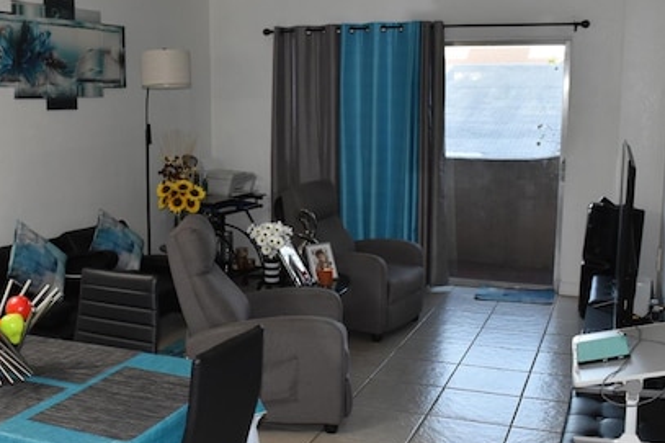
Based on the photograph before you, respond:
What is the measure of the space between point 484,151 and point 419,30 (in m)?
1.17

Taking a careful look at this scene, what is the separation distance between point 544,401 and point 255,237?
1.90 m

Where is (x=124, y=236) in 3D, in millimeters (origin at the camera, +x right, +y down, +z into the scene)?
(-1417, 100, 5827)

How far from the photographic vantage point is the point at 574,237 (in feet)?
23.1

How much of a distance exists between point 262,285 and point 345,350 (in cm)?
159

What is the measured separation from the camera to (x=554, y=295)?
277 inches

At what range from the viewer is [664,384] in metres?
3.65

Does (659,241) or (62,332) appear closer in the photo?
(62,332)

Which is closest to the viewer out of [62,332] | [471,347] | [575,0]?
[62,332]

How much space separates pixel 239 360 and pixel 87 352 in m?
0.90

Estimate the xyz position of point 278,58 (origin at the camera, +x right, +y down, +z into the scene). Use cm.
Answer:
(-47, -141, 745)

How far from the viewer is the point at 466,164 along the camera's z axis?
297 inches

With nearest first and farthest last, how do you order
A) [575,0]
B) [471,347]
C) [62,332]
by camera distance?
[62,332]
[471,347]
[575,0]

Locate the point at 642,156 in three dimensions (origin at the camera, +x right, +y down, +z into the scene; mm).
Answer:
(2310, -486, 6637)

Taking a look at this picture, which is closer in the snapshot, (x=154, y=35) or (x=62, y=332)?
(x=62, y=332)

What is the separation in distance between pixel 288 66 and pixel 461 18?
150cm

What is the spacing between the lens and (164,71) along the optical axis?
6.11 meters

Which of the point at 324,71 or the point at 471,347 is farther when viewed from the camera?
the point at 324,71

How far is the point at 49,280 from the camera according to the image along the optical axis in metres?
5.00

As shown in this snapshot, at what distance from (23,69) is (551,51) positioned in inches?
158

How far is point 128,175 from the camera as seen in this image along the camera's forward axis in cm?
651

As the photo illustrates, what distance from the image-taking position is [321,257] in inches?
219

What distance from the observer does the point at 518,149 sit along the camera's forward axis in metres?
7.27
